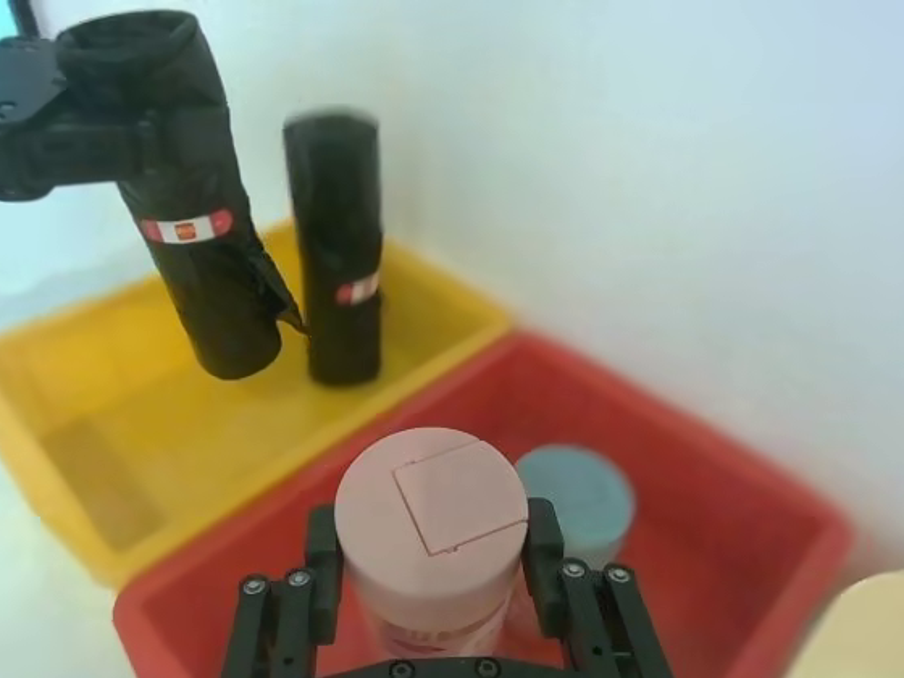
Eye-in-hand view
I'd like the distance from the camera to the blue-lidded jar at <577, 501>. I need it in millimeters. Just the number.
242
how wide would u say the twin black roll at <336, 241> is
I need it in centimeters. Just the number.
4
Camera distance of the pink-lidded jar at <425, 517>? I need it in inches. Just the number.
6
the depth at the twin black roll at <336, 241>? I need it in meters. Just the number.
0.33
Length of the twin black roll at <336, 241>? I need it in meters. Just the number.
0.16
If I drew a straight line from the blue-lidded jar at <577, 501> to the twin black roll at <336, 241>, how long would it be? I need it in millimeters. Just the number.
179
